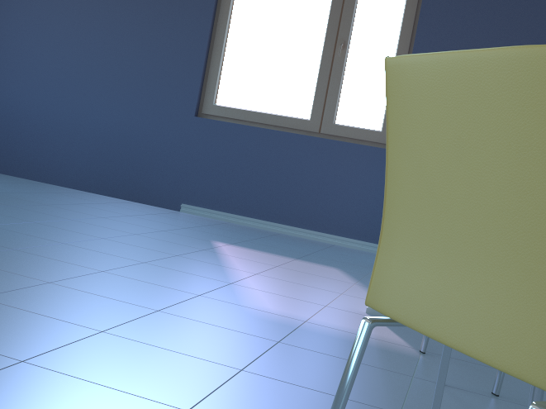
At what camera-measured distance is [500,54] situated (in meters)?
0.83

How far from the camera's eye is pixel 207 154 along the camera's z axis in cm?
535

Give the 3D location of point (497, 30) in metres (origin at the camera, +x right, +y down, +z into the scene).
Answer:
(1.46, -1.13, 4.80)

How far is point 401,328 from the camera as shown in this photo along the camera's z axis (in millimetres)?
2668

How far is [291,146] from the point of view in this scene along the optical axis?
17.0ft

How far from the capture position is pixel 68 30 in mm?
5634

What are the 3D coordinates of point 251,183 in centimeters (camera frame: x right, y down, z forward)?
(-16, -15, 526)

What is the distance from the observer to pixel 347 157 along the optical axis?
5.08m

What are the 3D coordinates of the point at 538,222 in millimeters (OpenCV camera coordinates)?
(294, 20, 824)

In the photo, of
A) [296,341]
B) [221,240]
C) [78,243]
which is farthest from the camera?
[221,240]

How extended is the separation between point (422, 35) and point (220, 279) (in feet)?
8.94

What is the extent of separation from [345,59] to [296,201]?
1045 millimetres

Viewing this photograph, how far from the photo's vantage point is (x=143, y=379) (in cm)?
159

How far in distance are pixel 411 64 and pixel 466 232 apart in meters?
0.24

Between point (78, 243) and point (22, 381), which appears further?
point (78, 243)

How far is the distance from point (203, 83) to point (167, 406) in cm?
418

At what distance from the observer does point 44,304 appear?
81.1 inches

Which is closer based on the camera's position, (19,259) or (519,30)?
(19,259)

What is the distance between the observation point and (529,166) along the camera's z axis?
2.71 ft

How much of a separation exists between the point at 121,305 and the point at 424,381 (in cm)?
91

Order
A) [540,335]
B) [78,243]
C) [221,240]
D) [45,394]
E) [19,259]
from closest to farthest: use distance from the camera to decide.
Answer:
[540,335] → [45,394] → [19,259] → [78,243] → [221,240]

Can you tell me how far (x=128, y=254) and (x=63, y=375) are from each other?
1.65m

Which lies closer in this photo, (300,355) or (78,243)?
(300,355)
